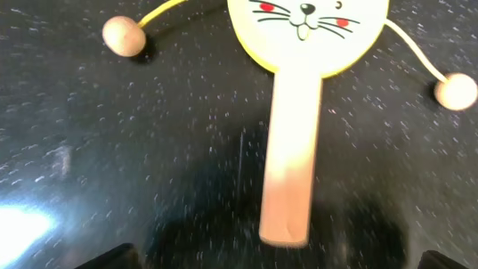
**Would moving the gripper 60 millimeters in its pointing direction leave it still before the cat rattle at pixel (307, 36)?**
no

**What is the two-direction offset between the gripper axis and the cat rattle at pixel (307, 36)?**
right: 8 millimeters, then up: 65 millimeters

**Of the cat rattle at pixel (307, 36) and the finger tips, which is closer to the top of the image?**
the cat rattle at pixel (307, 36)

